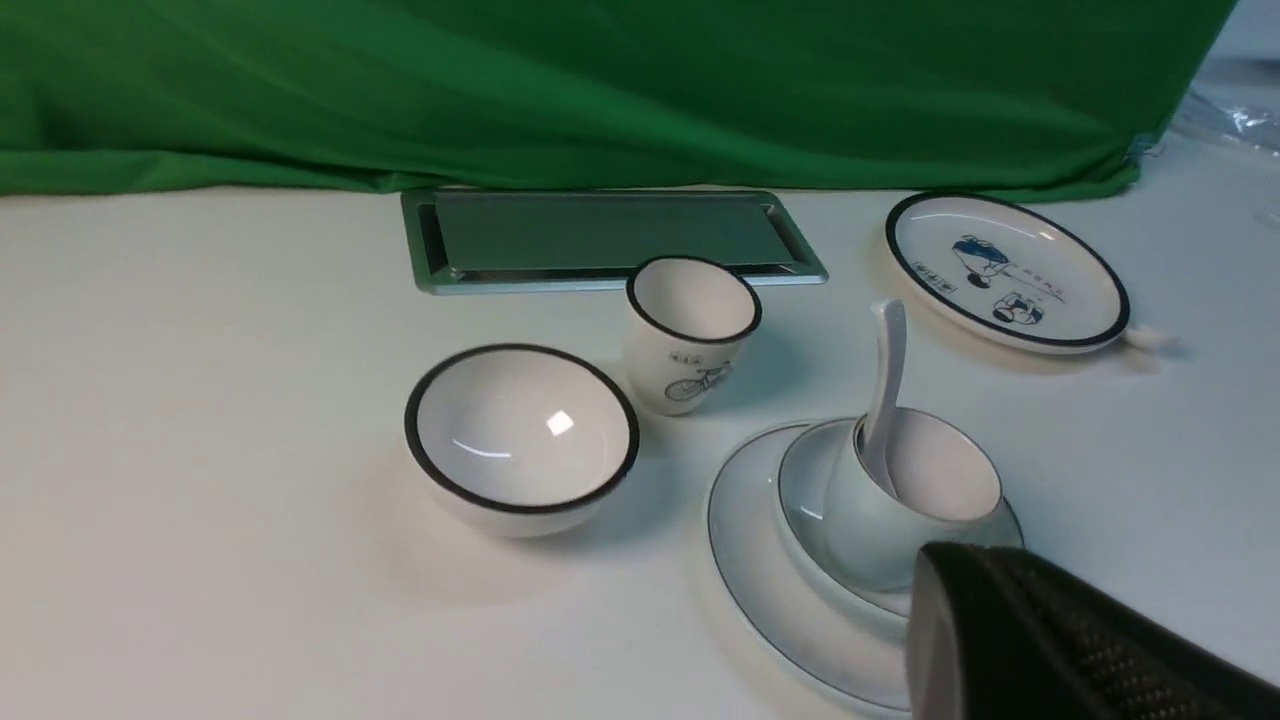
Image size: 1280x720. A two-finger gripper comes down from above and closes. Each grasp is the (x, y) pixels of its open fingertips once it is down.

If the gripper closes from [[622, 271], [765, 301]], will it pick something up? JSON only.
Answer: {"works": false, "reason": "slips"}

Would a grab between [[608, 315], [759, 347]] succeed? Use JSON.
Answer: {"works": true}

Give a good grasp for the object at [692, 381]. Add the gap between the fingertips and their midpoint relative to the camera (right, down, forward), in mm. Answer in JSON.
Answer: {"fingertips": [[609, 314], [759, 357]], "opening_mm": 90, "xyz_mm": [24, -20, 519]}

